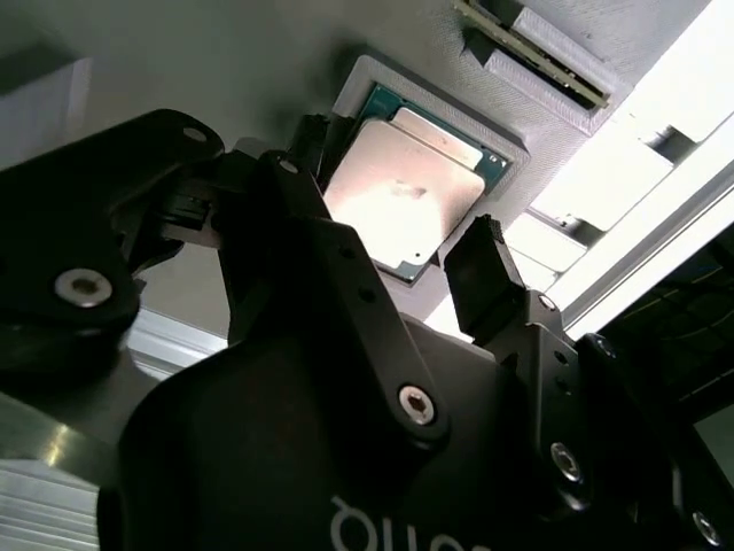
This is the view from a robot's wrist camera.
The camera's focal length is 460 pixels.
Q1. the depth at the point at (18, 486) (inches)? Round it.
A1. 12

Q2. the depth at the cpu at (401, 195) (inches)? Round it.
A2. 5

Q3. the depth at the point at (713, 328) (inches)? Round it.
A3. 51

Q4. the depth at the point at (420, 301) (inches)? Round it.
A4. 7

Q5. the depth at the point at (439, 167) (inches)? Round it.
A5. 5

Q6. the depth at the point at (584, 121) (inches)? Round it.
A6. 4

